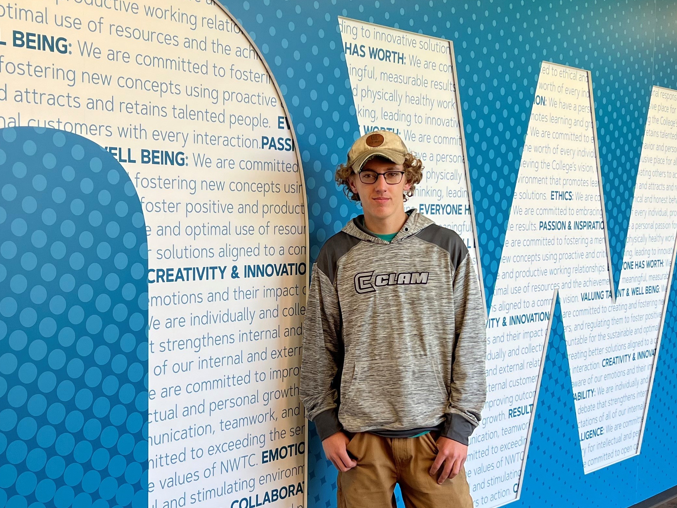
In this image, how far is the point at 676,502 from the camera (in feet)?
15.8

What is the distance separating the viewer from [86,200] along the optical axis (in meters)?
2.23

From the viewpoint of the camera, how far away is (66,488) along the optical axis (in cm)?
221

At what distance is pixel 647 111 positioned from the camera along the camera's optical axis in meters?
4.45

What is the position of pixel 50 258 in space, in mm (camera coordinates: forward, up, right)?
(2158, -11, -718)

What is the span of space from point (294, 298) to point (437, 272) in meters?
0.47

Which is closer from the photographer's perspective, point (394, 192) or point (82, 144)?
point (82, 144)

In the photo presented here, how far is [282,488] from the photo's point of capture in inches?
109

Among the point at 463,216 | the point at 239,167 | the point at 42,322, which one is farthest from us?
the point at 463,216

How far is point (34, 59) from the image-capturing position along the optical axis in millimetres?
2124

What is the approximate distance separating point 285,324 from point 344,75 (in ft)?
2.76

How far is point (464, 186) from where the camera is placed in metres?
3.38

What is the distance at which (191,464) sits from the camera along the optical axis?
2.50m

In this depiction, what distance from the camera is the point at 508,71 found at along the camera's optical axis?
3.58 metres

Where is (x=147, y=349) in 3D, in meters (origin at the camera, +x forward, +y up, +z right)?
(2.38, -0.26, -0.53)

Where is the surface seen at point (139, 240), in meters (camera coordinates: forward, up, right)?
(2.35, 0.04, -0.54)

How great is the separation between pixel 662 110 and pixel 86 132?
3.30 m

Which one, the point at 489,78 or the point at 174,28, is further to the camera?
the point at 489,78

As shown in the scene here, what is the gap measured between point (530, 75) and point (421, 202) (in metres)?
0.90

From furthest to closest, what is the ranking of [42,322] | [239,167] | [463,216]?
[463,216] → [239,167] → [42,322]

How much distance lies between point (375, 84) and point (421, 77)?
250 millimetres

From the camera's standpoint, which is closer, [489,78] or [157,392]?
[157,392]

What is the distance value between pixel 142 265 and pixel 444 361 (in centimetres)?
95
